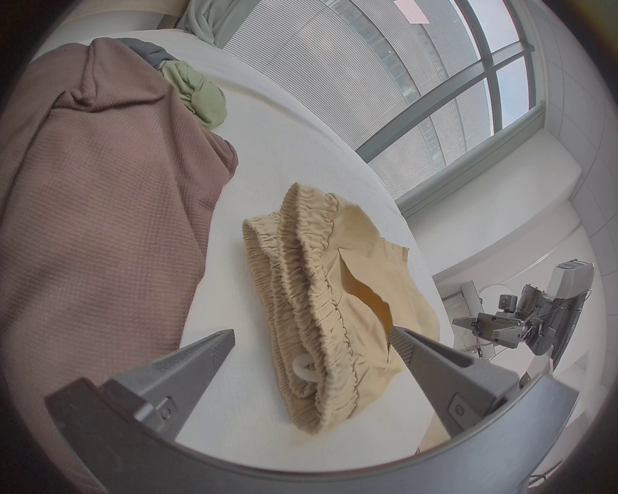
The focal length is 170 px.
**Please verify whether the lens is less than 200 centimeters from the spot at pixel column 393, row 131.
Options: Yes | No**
Yes

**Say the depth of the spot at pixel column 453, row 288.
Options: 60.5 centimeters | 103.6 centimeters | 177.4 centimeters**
177.4 centimeters

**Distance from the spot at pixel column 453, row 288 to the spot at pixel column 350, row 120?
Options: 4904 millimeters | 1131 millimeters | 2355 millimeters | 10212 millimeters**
2355 millimeters

